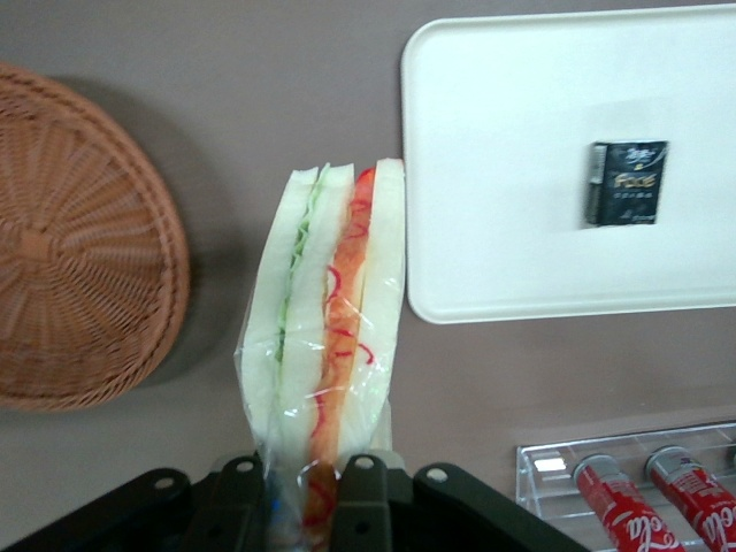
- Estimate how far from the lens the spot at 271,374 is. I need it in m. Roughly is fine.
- 0.13 m.
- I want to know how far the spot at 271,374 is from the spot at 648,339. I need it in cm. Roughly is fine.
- 46 cm.
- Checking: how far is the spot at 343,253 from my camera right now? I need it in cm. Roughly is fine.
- 14 cm.
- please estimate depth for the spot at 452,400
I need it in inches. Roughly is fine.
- 19 in.
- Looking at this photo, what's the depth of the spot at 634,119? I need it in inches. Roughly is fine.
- 15 in.
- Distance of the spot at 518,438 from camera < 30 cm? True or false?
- False.
